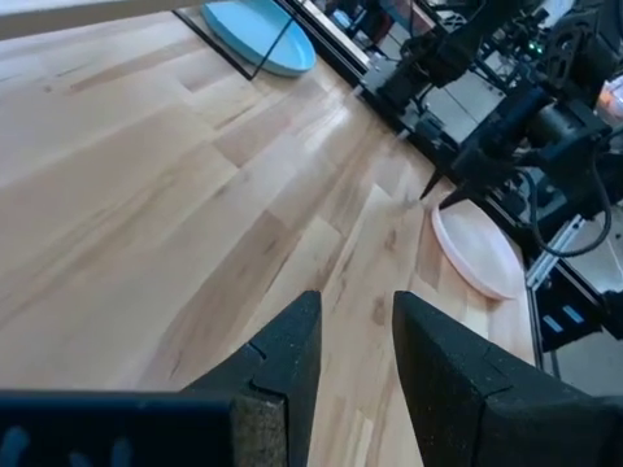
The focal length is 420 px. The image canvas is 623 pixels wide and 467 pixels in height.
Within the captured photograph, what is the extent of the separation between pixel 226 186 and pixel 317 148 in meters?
0.174

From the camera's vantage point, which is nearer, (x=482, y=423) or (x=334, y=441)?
(x=482, y=423)

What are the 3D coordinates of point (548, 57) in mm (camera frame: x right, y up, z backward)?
(274, 203, -474)

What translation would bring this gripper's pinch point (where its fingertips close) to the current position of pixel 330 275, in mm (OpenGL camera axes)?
(5, -21, -295)

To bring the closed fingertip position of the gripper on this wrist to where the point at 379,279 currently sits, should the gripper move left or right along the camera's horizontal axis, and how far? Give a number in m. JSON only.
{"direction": "right", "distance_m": 0.060}

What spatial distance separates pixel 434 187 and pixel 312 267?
363 mm

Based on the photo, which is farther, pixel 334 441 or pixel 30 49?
pixel 30 49

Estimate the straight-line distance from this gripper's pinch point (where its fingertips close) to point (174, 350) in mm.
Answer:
200

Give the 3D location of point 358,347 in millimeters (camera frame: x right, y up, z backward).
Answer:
(42, -101, -372)

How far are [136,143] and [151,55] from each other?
0.446 ft

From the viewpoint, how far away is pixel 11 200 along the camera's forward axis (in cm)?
26.5

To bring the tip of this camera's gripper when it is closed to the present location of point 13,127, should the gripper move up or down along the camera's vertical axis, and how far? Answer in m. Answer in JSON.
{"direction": "up", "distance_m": 0.093}

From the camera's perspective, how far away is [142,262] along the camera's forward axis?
0.295 m

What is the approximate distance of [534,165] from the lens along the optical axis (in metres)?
0.470

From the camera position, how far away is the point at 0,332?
222 millimetres

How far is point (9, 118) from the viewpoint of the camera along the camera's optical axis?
29.8cm

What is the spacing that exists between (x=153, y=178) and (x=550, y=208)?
695mm

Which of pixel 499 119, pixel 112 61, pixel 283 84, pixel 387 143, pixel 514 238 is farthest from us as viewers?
pixel 514 238

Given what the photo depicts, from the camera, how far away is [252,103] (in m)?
0.501

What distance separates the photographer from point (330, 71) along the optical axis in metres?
0.696

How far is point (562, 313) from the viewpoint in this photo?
802 millimetres

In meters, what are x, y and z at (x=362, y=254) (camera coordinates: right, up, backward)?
(0.056, -0.023, -0.457)

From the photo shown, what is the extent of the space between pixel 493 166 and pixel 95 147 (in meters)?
0.419

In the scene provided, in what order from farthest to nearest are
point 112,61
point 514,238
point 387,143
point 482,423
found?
point 514,238 > point 387,143 > point 112,61 > point 482,423

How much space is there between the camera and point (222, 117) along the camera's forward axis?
0.448 metres

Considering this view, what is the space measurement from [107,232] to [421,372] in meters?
0.266

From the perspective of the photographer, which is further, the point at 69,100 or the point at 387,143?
the point at 387,143
